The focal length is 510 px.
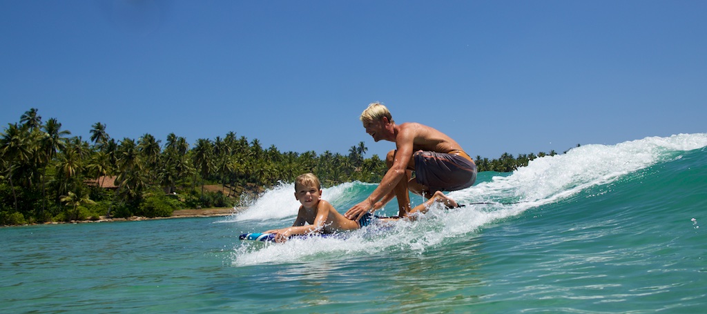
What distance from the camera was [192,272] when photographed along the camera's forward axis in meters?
5.15

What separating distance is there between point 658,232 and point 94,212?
64.5 metres

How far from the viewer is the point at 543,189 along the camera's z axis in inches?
380

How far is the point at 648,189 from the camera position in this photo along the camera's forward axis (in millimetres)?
7367

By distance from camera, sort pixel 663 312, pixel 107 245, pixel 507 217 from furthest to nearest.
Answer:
pixel 107 245, pixel 507 217, pixel 663 312

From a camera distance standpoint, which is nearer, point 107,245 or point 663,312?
point 663,312

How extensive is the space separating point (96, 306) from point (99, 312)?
0.28 metres

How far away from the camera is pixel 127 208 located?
63312mm

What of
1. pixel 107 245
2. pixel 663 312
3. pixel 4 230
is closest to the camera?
pixel 663 312

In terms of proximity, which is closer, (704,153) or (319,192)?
(319,192)

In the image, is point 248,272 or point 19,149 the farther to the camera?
point 19,149

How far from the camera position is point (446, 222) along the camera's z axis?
6312 millimetres

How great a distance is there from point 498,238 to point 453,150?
1.22m

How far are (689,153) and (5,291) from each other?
1067cm

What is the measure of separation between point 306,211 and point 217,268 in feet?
4.45

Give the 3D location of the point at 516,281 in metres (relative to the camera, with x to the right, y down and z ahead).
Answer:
(1.06, 0.81, 3.33)

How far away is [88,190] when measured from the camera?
66312 millimetres

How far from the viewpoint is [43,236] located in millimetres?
21344

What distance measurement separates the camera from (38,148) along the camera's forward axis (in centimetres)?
5525

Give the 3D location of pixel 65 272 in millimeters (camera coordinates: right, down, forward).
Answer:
(-3406, 1362, 6043)

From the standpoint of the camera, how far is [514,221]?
7.07 meters

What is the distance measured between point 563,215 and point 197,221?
110 ft

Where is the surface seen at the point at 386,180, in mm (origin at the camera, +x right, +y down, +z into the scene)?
(361, 258, 5625)
